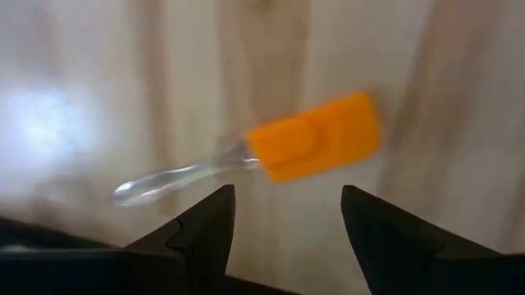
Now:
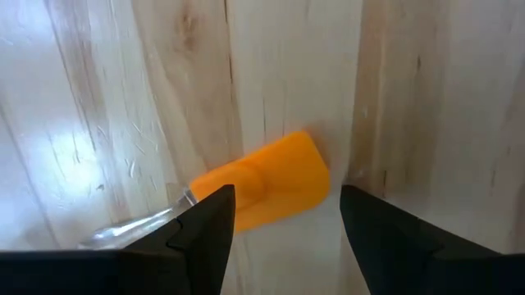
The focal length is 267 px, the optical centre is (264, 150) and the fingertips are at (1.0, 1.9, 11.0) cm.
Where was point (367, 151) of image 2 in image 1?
[413, 114]
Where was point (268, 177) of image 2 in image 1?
[325, 132]
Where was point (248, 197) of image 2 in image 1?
[305, 149]
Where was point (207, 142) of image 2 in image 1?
[267, 96]
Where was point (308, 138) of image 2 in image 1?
[364, 100]
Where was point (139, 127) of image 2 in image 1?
[198, 82]
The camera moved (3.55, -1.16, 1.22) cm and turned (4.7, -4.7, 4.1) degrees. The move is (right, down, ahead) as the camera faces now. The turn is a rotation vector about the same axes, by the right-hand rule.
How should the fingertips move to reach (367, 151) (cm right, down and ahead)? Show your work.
In image 1: (413, 114)
Lens distortion: small
Without the rotation = (413, 114) rotated by (-4.7, 4.7, -4.1) degrees = (439, 123)
Disparity in x = 439 - 367 = 72 px
Pixels from centre = 439 - 264 = 175 px
Depth = (focal length · move right - pixels from centre · move ahead) / disparity = (267 · 3.55 - 175 · 1.22) / 72 = (947.85 - 213.5) / 72 = 734.35 / 72 = 10.2 cm
Right of the camera = (x - centre x) · depth / focal length = (367 - 264) · 10.2 / 267 = 3.9 cm
Down from the camera = (y - centre y) · depth / focal length = (151 - 150) · 10.2 / 267 = 0.0 cm
Offset = (right, down, depth) - fingertips = (3.9, 0.0, 10.2) - (1.0, 1.9, 11.0) = (2.9, -1.9, -0.8) cm
Between the fingers? no
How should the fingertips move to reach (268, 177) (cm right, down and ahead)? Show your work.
In image 1: (325, 132)
Lens distortion: small
Without the rotation = (325, 132) rotated by (-4.7, 4.7, -4.1) degrees = (348, 149)
Disparity in x = 348 - 268 = 80 px
Pixels from centre = 348 - 264 = 84 px
Depth = (focal length · move right - pixels from centre · move ahead) / disparity = (267 · 3.55 - 84 · 1.22) / 80 = (947.85 - 102.48) / 80 = 845.37 / 80 = 10.6 cm
Right of the camera = (x - centre x) · depth / focal length = (268 - 264) · 10.6 / 267 = 0.2 cm
Down from the camera = (y - centre y) · depth / focal length = (177 - 150) · 10.6 / 267 = 1.1 cm
Offset = (right, down, depth) - fingertips = (0.2, 1.1, 10.6) - (1.0, 1.9, 11.0) = (-0.8, -0.8, -0.4) cm
Between the fingers? yes
